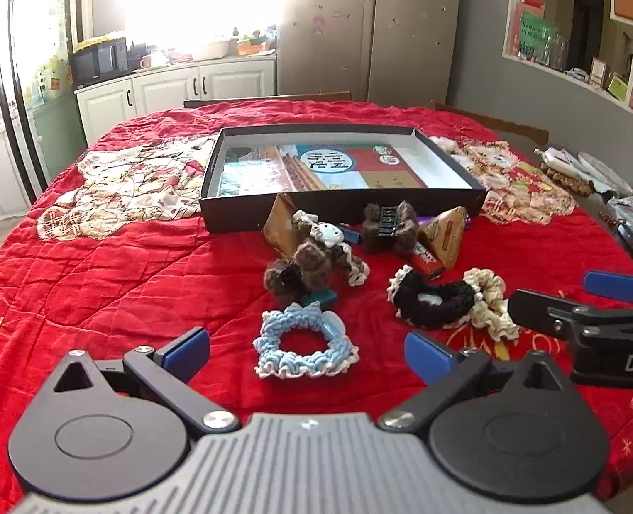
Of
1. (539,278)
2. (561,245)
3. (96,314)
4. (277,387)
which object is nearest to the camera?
(277,387)

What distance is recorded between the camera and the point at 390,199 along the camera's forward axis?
0.307m

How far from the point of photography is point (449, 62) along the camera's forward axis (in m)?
1.315

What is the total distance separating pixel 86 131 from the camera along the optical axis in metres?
1.569

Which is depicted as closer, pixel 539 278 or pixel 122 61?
pixel 539 278

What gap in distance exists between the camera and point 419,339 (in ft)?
0.395

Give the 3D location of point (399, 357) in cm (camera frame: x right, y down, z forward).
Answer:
(5.9, 7.0, 20.4)

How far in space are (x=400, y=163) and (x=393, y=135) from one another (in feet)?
0.269

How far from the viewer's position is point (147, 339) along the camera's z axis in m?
0.202

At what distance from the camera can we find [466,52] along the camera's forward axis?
4.088ft

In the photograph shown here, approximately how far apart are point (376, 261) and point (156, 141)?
18.41 inches

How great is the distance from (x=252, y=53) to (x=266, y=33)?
0.165m

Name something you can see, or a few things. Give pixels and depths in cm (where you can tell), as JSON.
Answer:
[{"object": "open box", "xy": [343, 204], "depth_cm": 30.2}, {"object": "blue scrunchie", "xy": [306, 349]}, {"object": "red cloth", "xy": [106, 283], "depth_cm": 24.1}]

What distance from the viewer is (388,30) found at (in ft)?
3.902

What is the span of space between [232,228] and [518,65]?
55.96 inches

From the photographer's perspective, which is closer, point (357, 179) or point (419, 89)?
point (357, 179)

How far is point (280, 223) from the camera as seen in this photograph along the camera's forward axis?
0.268 metres

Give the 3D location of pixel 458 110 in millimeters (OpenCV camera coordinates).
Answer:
(444, -455, 812)
